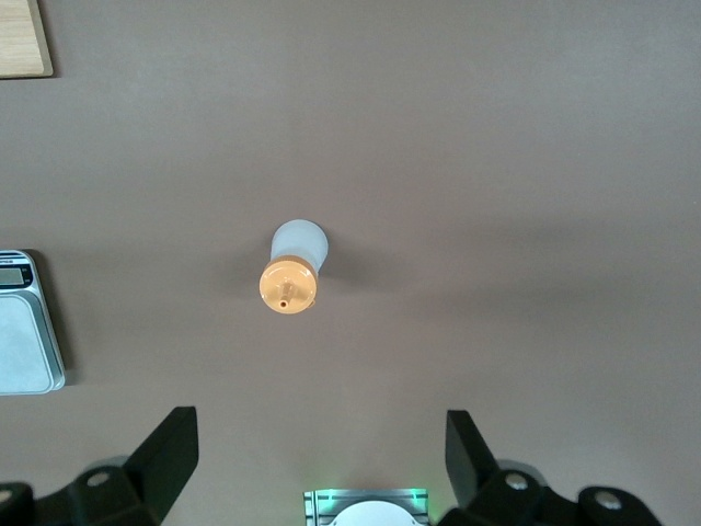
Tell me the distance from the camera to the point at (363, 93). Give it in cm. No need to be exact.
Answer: ~49 centimeters
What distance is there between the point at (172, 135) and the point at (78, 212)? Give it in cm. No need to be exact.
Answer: ~16 centimeters
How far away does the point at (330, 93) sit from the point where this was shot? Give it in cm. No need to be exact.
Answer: ~49 centimeters
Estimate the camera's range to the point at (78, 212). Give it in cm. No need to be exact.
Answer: ~53 centimeters
